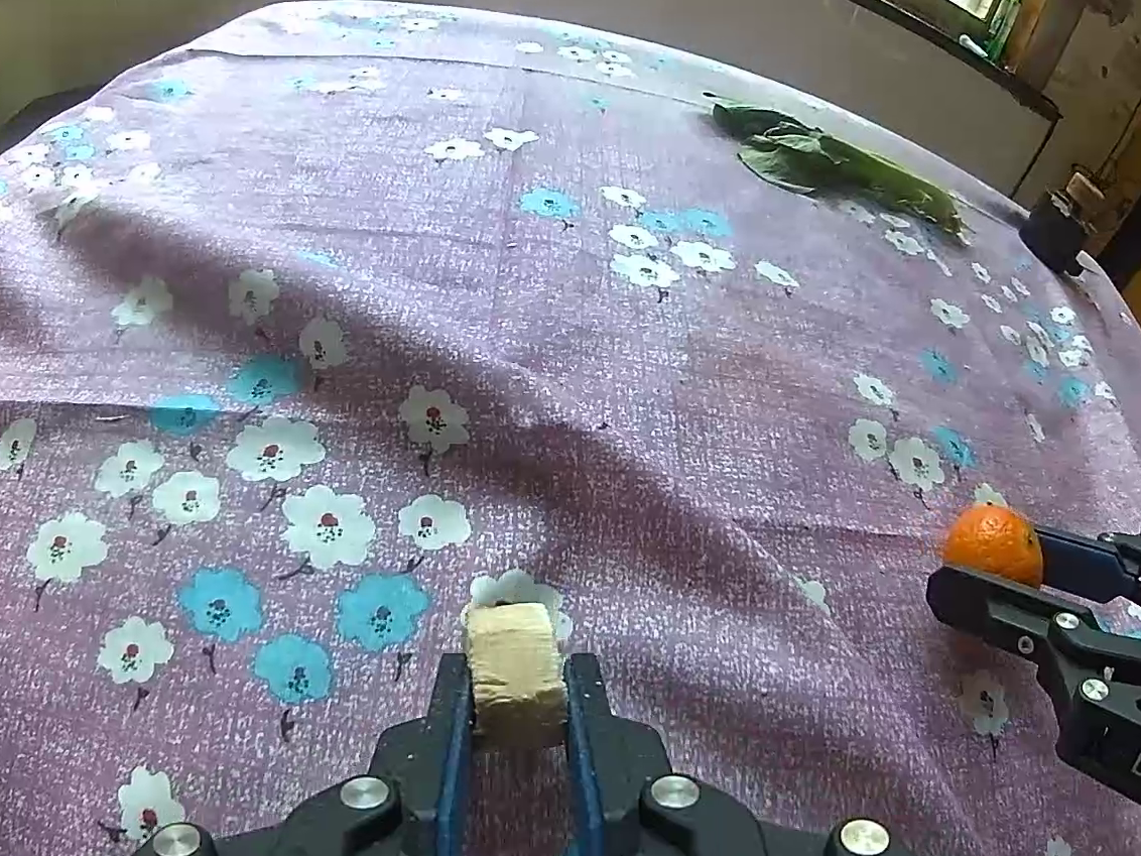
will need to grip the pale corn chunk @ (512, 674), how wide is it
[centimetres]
1.7 centimetres
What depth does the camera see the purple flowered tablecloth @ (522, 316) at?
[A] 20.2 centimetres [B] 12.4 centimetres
[A]
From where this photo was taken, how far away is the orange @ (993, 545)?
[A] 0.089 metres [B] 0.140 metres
[B]
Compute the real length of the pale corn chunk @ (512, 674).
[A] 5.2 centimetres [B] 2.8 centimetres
[B]
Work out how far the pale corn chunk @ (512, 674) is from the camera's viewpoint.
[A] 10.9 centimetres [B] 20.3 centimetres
[A]
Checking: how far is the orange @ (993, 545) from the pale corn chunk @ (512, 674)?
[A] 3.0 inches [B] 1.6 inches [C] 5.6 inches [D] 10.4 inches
[C]
